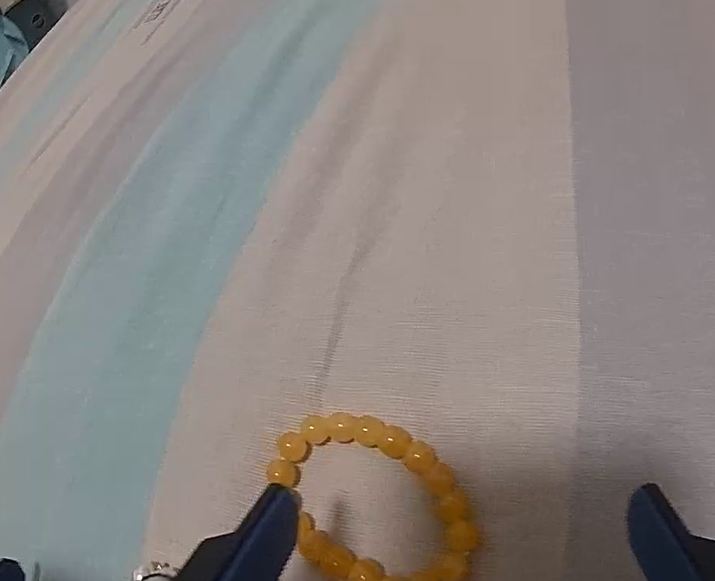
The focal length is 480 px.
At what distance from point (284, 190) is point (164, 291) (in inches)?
3.01

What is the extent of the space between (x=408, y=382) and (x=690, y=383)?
9.5 centimetres

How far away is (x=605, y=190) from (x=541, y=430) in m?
0.11

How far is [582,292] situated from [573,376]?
0.111 feet

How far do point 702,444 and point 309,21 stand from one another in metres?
0.41

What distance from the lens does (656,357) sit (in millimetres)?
135

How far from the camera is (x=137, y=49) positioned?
51.0 centimetres

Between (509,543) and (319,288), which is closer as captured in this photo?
(509,543)

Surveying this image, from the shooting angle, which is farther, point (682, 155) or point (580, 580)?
point (682, 155)

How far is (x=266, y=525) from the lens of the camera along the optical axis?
0.09 m

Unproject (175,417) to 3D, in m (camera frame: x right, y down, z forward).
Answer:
(-0.075, 0.047, 0.180)

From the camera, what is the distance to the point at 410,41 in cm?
29.9

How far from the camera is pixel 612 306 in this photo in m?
0.15

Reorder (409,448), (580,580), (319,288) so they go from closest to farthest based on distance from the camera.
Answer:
(580,580) < (409,448) < (319,288)

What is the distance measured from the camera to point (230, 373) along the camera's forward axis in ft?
0.60

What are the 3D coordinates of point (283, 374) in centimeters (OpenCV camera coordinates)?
(-2.8, 3.0, 17.5)

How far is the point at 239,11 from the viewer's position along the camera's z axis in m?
0.44

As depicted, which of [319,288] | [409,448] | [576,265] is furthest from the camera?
[319,288]

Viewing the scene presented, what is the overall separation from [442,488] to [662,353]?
8.6cm

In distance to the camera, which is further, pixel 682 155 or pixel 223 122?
pixel 223 122

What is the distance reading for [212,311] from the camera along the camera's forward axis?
0.21 metres

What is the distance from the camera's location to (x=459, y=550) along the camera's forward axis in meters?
0.12

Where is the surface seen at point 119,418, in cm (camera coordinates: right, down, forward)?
(-10.8, 5.0, 19.0)
